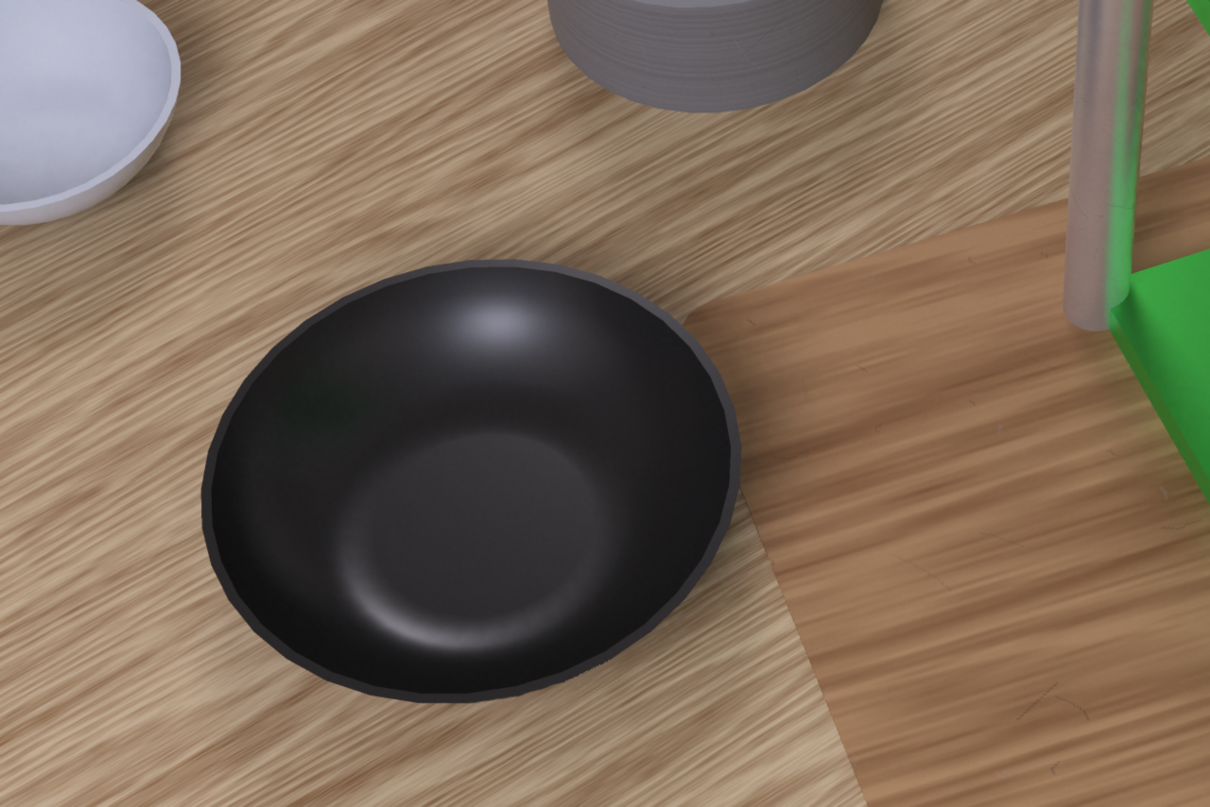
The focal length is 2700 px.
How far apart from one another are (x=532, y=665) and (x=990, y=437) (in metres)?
0.15

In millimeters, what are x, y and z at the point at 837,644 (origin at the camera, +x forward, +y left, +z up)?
(752, -65, -67)

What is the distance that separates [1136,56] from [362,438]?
253 millimetres

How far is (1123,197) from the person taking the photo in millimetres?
763

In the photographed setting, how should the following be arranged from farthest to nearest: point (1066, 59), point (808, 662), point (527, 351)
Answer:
point (1066, 59) → point (527, 351) → point (808, 662)

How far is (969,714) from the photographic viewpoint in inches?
28.92

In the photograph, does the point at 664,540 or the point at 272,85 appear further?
the point at 272,85

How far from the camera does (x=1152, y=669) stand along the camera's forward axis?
73.7 cm

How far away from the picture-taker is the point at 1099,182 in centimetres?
75.6

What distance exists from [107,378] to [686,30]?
0.21m

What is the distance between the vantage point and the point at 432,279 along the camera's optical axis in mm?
810

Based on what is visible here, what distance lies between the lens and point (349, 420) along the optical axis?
31.73 inches

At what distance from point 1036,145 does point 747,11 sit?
10.2 centimetres

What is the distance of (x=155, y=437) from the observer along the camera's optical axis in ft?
2.70

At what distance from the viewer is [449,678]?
29.33 inches

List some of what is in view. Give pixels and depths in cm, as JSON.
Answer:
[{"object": "bowl", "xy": [471, 481], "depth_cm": 79.5}]

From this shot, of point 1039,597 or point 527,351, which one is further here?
point 527,351

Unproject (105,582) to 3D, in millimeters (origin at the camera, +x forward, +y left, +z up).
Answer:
(792, 147, -53)
